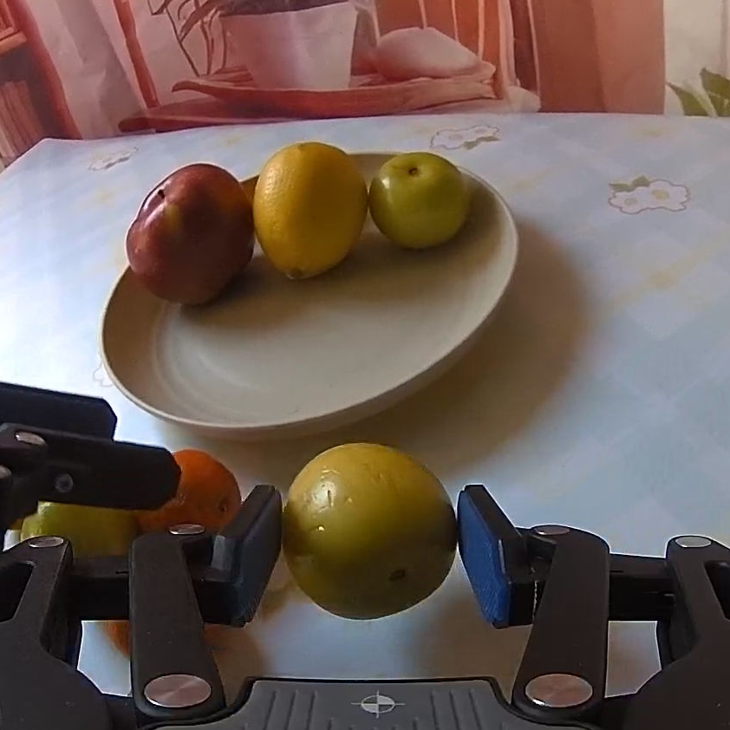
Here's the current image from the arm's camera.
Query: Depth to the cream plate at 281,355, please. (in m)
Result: 0.284 m
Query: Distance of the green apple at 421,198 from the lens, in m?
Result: 0.289 m
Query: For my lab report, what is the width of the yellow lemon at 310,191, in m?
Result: 0.053 m
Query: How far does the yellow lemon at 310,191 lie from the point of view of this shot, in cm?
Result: 28.6 cm
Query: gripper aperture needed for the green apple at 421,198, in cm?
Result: 4.7 cm
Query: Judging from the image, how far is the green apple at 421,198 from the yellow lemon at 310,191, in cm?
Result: 5.0 cm
